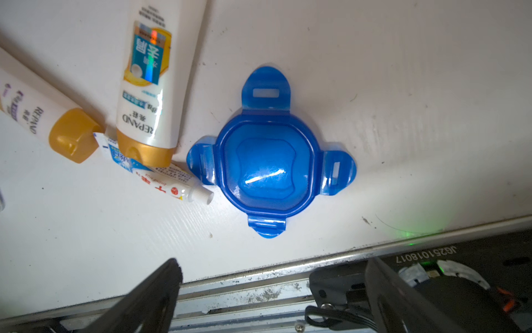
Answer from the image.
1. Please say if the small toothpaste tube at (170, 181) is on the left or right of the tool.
Left
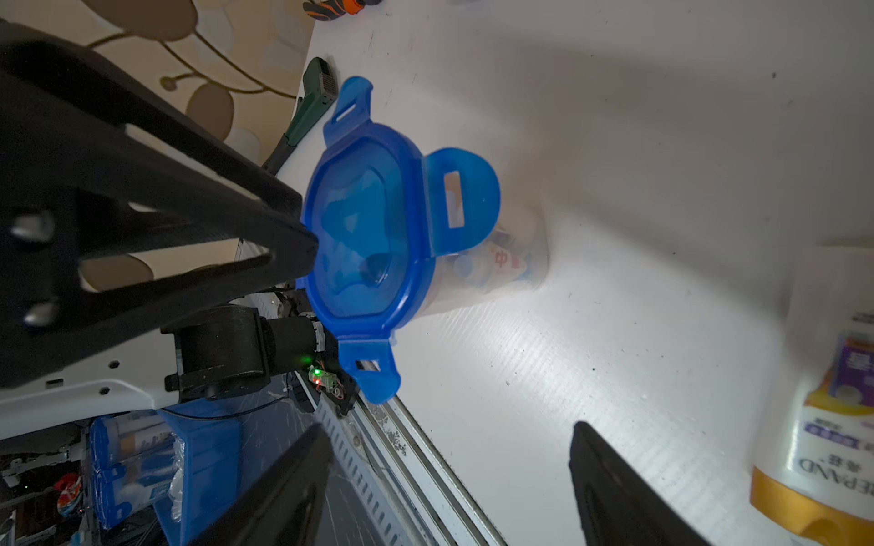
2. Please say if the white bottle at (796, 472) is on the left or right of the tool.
Right
